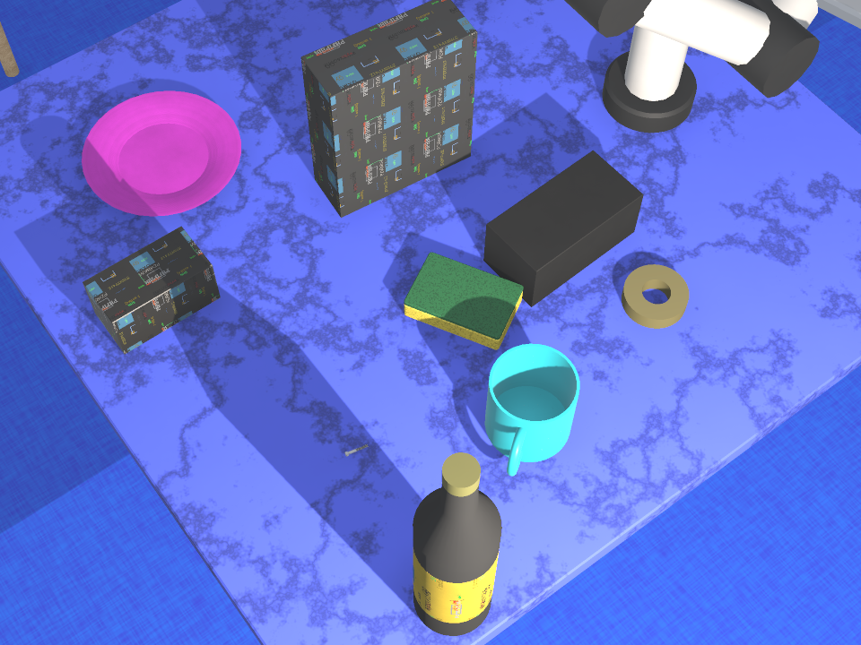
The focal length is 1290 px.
* **sensor-to-box near (x=152, y=289) distance:** 136 cm
* **sensor-to-bottle near (x=456, y=550) distance:** 107 cm
* **sensor-to-spot at (x=432, y=182) distance:** 152 cm
* **sensor-to-plate near (x=161, y=153) distance:** 153 cm
* **sensor-to-spot at (x=470, y=463) distance:** 100 cm
* **sensor-to-sponge near (x=463, y=300) distance:** 140 cm
